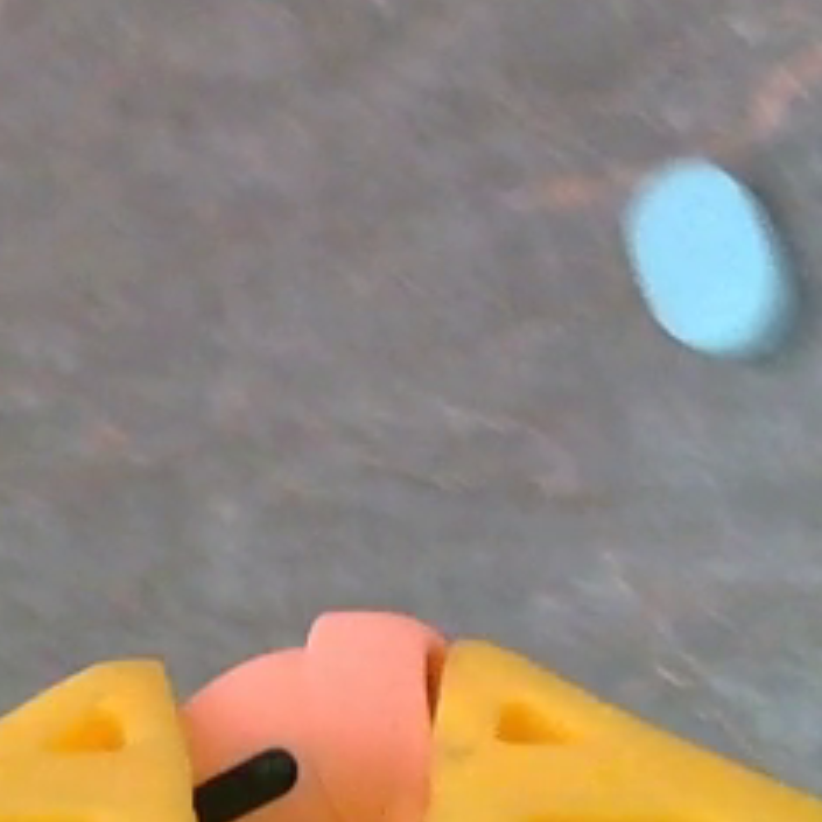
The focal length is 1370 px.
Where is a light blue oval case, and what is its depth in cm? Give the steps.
Pixel: (708, 257)
Endpoints: (657, 167), (764, 356)
Size in the image = √((764 - 657)² + (356 - 167)²) = 217 px
True size ≈ 6.6 cm
Distance = focal length · true size / size in the image = 1370 · 6.6 / 217 = 41.7 cm
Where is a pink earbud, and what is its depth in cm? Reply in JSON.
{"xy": [313, 771], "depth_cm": 8.7}
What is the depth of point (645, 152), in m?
0.462
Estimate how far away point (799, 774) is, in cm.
37.8
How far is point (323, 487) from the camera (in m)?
0.512
